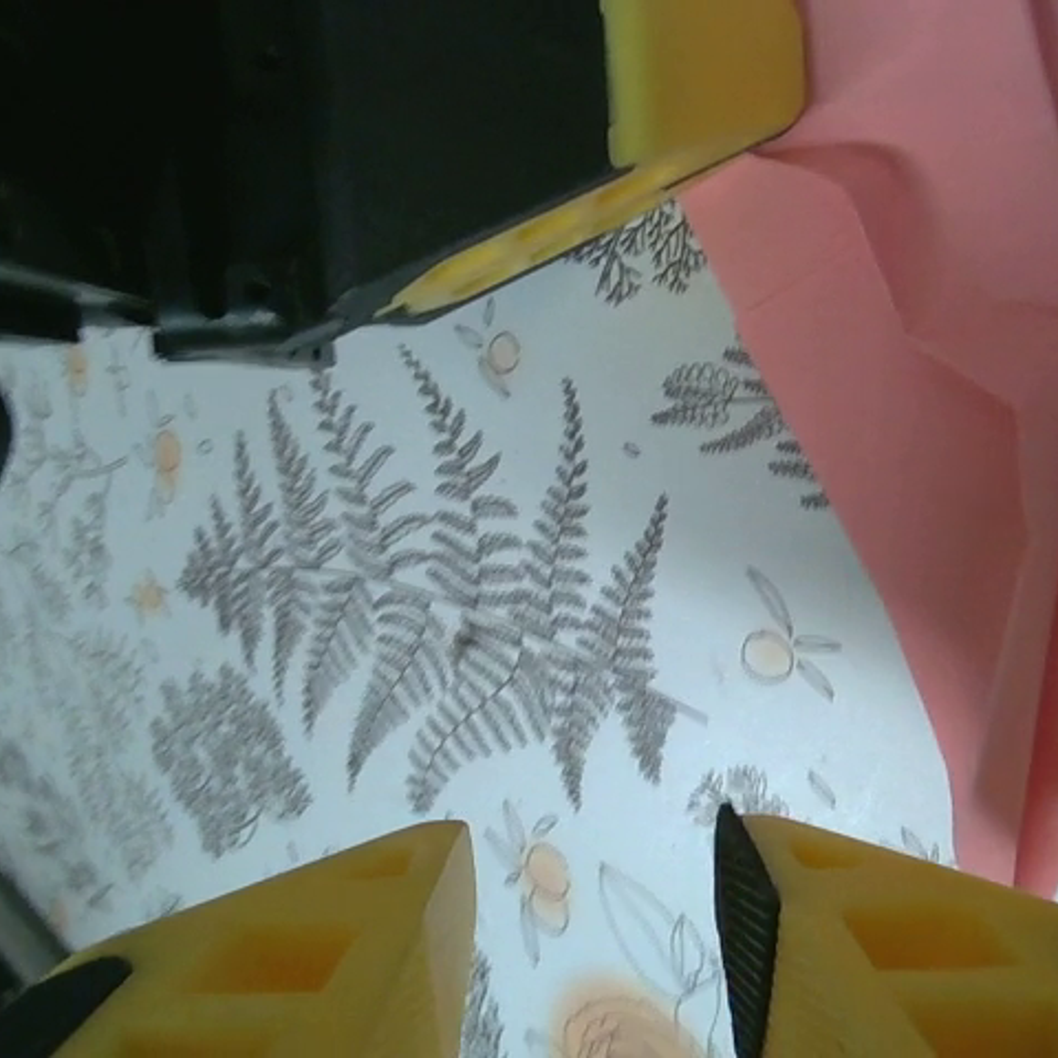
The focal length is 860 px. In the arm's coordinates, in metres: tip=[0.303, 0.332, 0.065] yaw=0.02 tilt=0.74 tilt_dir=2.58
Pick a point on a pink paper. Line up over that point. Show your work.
Pink paper: pixel (1003, 270)
Where the gripper would land: (796, 738)
Gap right in the image ≈ 0.030 m
Gap up in the image ≈ 0.066 m
Image right, in the arm's axes = (cos(yaw), sin(yaw)) = (cos(0.02), sin(0.02)) = (1.000, 0.020)
Image up, in the arm's axes = (-sin(yaw), cos(yaw)) = (-0.020, 1.000)
Move = gap right · image right + gap up · image up = 0.030 · (1.000, 0.020) + 0.066 · (-0.020, 1.000) = (0.029, 0.067) m
New position = tip + move = (0.303, 0.332) + (0.029, 0.067) = (0.332, 0.399) m
Length of the move = √(0.029² + 0.067²) = 0.073 m
Lined up before the move (within 0.02 m)? 0.073 ≥ 0.02, so no
